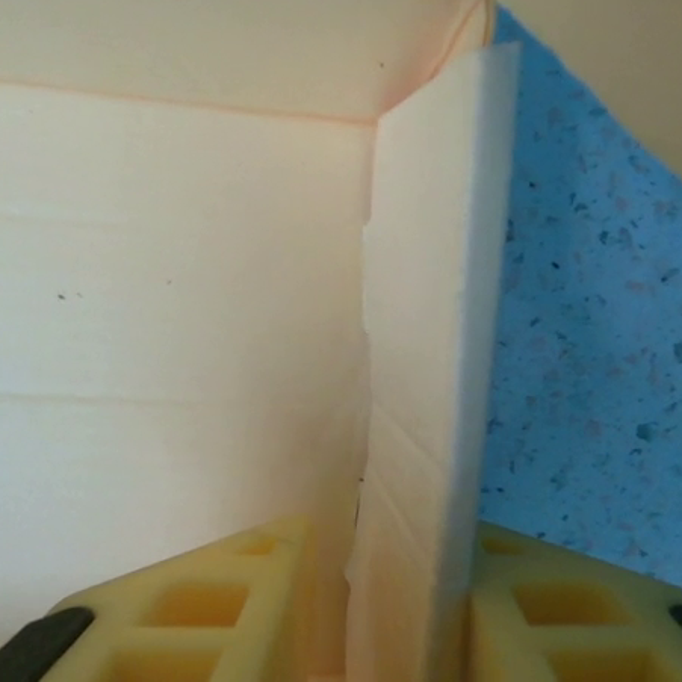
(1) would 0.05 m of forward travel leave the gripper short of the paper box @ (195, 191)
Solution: No
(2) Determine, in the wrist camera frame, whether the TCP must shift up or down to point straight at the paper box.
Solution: up
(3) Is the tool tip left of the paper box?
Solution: No
